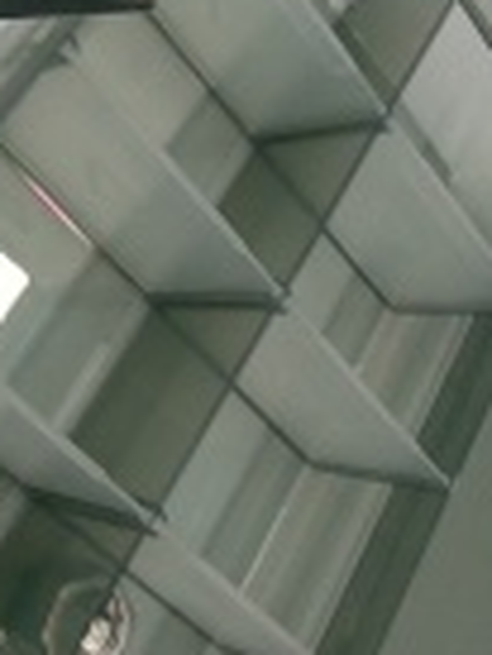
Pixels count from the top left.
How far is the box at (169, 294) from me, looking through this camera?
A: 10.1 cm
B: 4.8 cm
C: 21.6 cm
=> C
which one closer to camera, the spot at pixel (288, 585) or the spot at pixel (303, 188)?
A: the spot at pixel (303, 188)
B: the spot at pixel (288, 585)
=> A
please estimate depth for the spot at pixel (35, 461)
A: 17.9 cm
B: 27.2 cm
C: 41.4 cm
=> A
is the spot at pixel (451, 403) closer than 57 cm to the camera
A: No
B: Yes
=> B
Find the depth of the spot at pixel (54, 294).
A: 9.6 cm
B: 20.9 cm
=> B
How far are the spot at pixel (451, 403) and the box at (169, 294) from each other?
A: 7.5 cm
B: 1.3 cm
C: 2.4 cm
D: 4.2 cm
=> A
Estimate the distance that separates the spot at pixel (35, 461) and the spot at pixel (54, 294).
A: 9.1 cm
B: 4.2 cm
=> B
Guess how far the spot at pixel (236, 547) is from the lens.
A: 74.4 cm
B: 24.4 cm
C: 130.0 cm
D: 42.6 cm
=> B
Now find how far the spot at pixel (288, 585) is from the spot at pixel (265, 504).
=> 2.2 cm
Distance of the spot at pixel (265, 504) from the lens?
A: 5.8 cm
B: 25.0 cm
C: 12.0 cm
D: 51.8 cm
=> B
